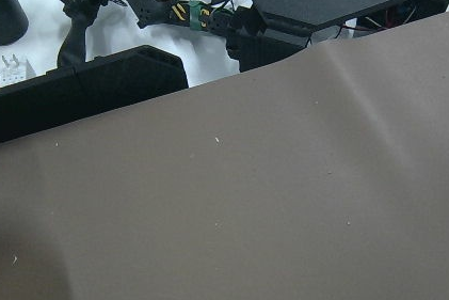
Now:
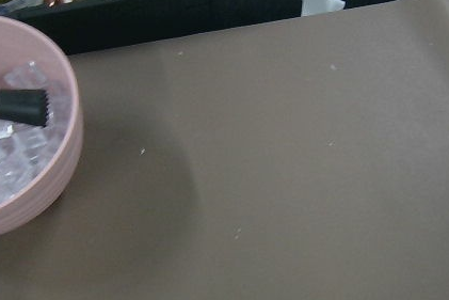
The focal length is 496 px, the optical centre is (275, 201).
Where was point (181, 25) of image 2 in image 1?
[58, 113]
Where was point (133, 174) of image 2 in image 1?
[5, 285]
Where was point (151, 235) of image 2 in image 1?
out of view
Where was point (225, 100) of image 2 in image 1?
[103, 190]
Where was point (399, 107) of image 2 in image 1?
[286, 175]
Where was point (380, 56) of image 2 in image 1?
[265, 122]
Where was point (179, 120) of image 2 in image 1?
[54, 218]
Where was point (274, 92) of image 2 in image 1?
[155, 175]
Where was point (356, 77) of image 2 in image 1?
[241, 148]
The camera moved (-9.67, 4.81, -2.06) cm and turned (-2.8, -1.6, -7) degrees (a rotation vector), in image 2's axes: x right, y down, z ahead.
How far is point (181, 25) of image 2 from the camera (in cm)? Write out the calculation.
Match in image 1: (58, 113)
Lens distortion: small
With the camera's turn undone = (58, 113) rotated by (2.8, 1.6, 7) degrees = (86, 64)
Parallax in x = 86 - 181 = -95 px
Pixels from centre = 86 - 275 = -189 px
Depth = (focal length * move right - pixels from centre * move ahead) / parallax = (496 * (-9.67) - (-189) * (-2.06)) / (-95) = (-4796.32 - 389.34) / (-95) = -5185.66 / (-95) = 54.6 cm
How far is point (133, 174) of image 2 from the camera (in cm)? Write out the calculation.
Match in image 1: (5, 285)
Lens distortion: small
With the camera's turn undone = (5, 285) rotated by (2.8, 1.6, 7) degrees = (18, 227)
Parallax in x = 18 - 133 = -115 px
Pixels from centre = 18 - 275 = -257 px
Depth = (focal length * move right - pixels from centre * move ahead) / parallax = (496 * (-9.67) - (-257) * (-2.06)) / (-115) = (-4796.32 - 529.42) / (-115) = -5325.74 / (-115) = 46.3 cm
